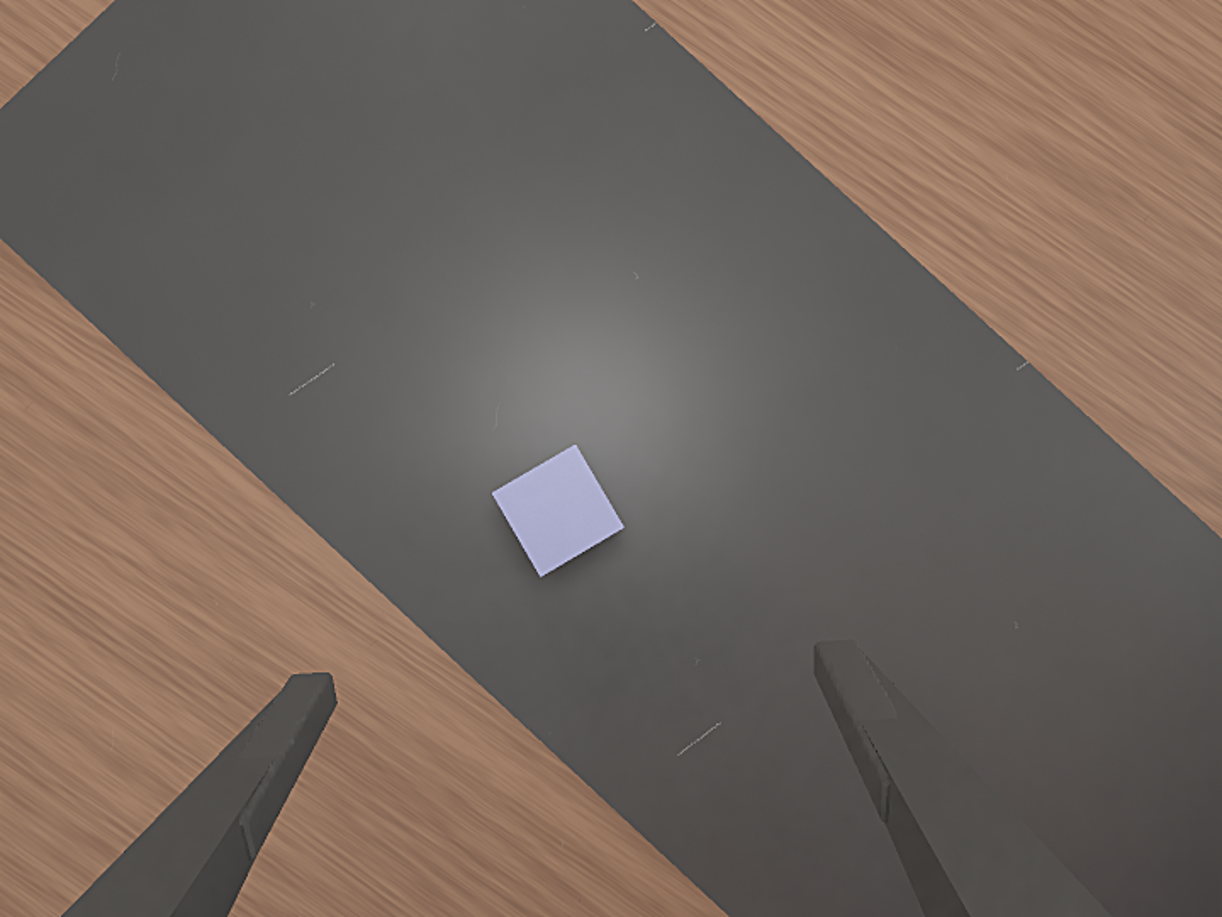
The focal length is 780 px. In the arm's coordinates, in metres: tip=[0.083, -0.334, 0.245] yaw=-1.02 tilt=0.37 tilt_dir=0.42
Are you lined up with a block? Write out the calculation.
Block: at (557, 510)
Going straight down, the gripper lands at: (575, 580)
Gap right in the picture ≈ -0.005 m
Gap up in the picture ≈ 0.030 m
Picture right, in the arm's axes = (cos(yaw), sin(yaw)) = (cos(-1.02), sin(-1.02)) = (0.523, -0.852)
Picture up, in the arm's axes = (-sin(yaw), cos(yaw)) = (0.852, 0.523)
Move = gap right × picture right + gap up × picture up = -0.005 × (0.523, -0.852) + 0.030 × (0.852, 0.523) = (0.023, 0.020) m
New position = tip + move = (0.083, -0.334) + (0.023, 0.020) = (0.106, -0.314) m
Length of the move = √(0.023² + 0.020²) = 0.030 m
Lined up (within 0.02 m)? 0.030 ≥ 0.02, so no
